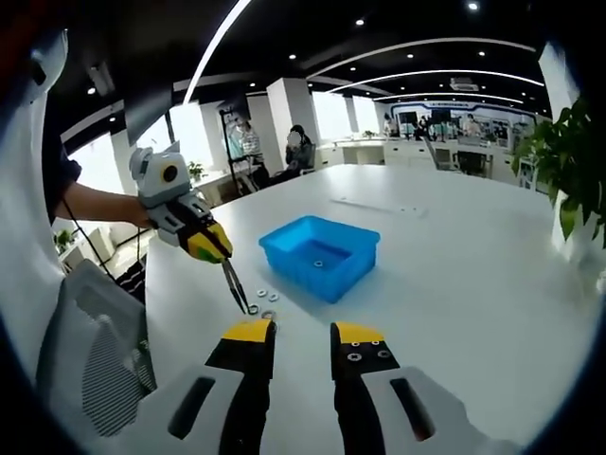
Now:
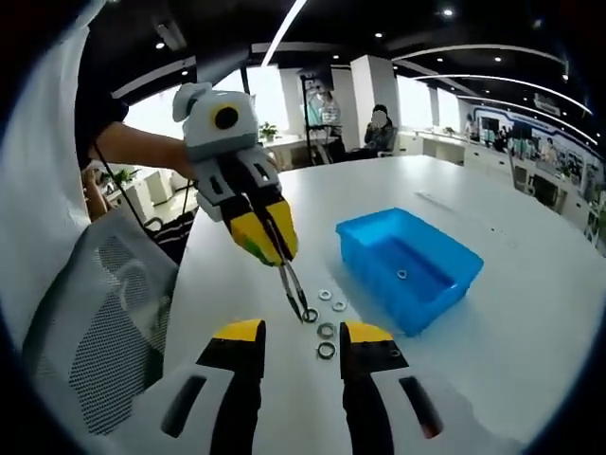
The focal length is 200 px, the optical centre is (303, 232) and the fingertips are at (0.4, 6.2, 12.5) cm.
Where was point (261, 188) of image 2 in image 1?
[200, 218]
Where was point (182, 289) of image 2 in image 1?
[152, 323]
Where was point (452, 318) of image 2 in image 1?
[366, 283]
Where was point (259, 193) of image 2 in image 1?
[200, 221]
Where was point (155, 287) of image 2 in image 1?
[130, 326]
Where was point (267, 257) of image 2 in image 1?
[215, 255]
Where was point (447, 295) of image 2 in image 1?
[348, 265]
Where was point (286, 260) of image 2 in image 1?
[226, 258]
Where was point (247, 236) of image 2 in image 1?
[200, 246]
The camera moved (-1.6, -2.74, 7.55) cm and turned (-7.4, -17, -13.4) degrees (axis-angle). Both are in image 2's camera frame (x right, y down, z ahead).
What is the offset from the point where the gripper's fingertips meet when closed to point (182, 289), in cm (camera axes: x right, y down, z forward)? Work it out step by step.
In image 1: (152, 323)
Lens distortion: too large to triangulate
Depth ~ 25.0 cm
Right of the camera ~ -18.1 cm
Down from the camera ~ 8.6 cm
From the fingertips = (right, down, depth) - fingertips = (-18.1, 8.6, 25.0) - (0.4, 6.2, 12.5) = (-18.5, 2.4, 12.5) cm
Between the fingers? no
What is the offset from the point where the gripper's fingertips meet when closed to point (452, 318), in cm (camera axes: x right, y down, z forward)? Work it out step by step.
In image 1: (366, 283)
Lens distortion: too large to triangulate
Depth ~ 16.2 cm
Right of the camera ~ 16.5 cm
Down from the camera ~ 9.6 cm
From the fingertips = (right, down, depth) - fingertips = (16.5, 9.6, 16.2) - (0.4, 6.2, 12.5) = (16.1, 3.4, 3.7) cm
Between the fingers? no
